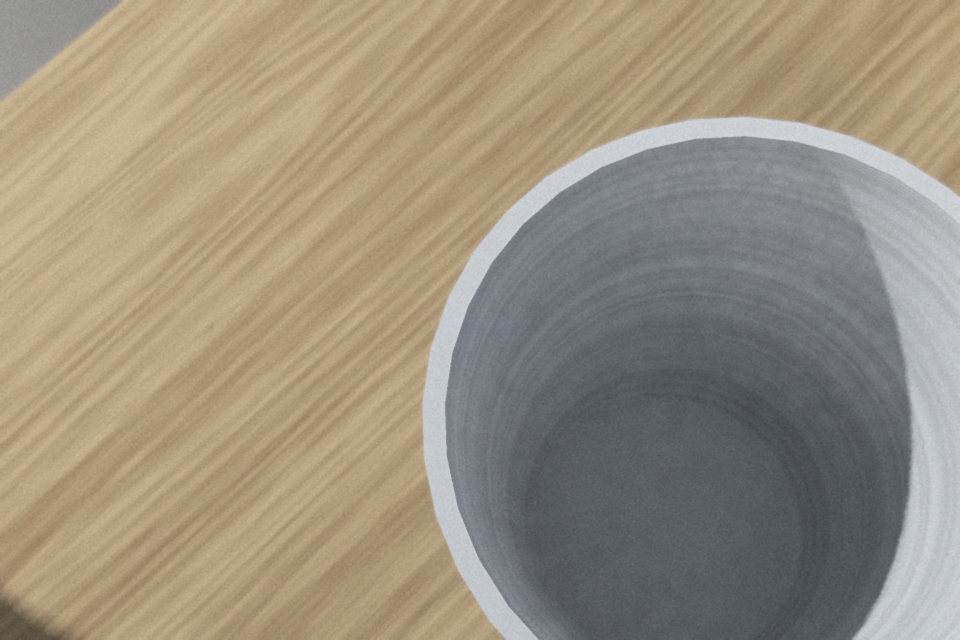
farther object (the surface at x=581, y=477 | the surface at x=350, y=11):
surface at x=350, y=11
measured depth of the surface at x=29, y=375 (centimetres):
28.2
the surface at x=820, y=370 distance from lens (centimetres):
23.0
line length the surface at x=29, y=375 to the surface at x=820, y=370 (centimetres):
17.0
